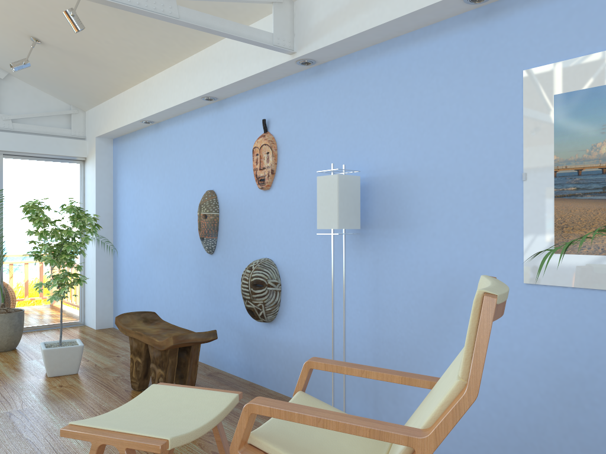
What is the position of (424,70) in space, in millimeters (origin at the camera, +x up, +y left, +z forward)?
(813, -631, 2724)

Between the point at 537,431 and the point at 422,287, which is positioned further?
the point at 422,287

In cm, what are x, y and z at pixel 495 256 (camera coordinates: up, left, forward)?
(-14, -89, 242)

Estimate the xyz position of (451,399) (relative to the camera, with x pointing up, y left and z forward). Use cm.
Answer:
(-50, -43, 151)

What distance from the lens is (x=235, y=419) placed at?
125 inches

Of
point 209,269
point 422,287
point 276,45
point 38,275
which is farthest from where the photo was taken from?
point 38,275

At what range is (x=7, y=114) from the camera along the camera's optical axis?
18.9ft

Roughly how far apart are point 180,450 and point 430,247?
167cm

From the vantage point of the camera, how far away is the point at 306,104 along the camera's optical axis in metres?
3.45

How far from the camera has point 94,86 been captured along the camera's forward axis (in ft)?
17.8

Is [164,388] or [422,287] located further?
[422,287]

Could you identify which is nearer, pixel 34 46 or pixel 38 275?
pixel 34 46

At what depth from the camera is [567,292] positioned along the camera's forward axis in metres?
2.17

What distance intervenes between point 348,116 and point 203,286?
2115mm

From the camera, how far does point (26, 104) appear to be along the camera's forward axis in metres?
5.90

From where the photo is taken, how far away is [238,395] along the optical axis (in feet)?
7.56

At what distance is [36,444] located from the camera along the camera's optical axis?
2.81m

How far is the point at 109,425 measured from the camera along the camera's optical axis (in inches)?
77.2

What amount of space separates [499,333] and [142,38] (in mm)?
3460

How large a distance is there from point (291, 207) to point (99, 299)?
3.46 metres

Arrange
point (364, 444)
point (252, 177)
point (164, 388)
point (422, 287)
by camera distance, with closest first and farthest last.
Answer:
point (364, 444) < point (164, 388) < point (422, 287) < point (252, 177)

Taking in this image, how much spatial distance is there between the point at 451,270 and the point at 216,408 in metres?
1.29

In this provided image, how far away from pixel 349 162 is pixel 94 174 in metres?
3.94
